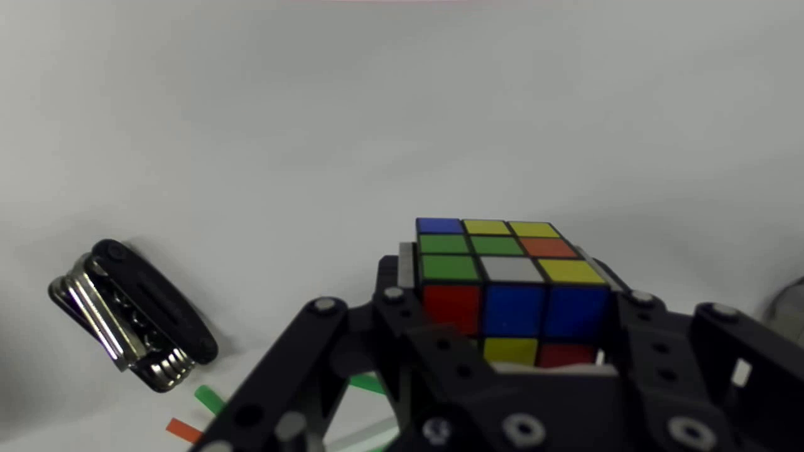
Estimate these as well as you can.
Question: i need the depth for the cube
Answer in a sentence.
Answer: It's about 13.0 cm away.

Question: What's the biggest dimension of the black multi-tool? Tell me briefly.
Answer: Roughly 8.7 cm.

